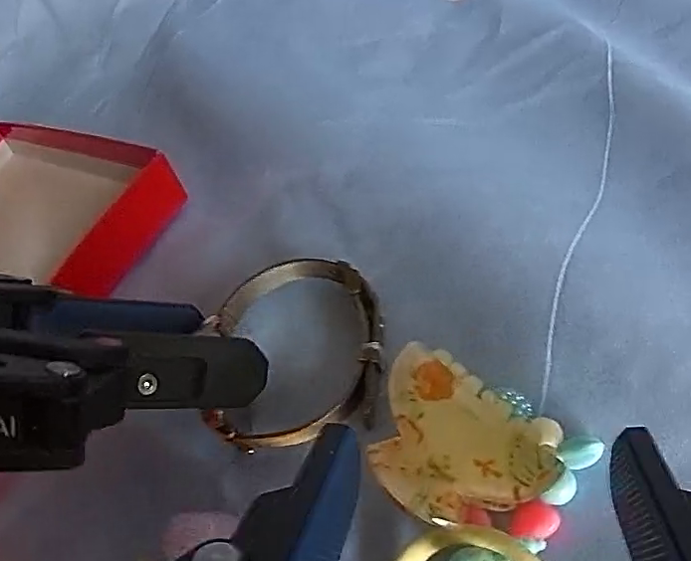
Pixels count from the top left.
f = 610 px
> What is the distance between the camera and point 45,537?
17.6 cm.
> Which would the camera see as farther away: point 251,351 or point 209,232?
Point 209,232.
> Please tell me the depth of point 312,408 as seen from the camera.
17.2 cm.
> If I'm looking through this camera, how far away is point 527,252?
17.1 cm.
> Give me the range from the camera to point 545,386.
14.5 cm.
